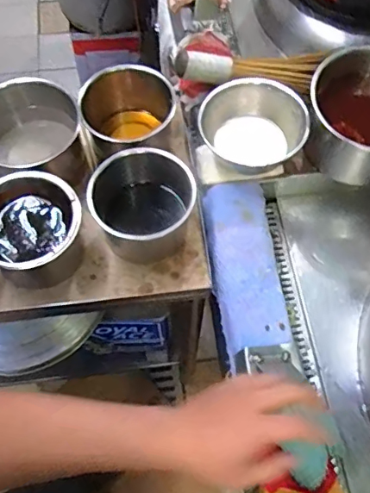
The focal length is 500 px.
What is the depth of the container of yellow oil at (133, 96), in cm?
85.3
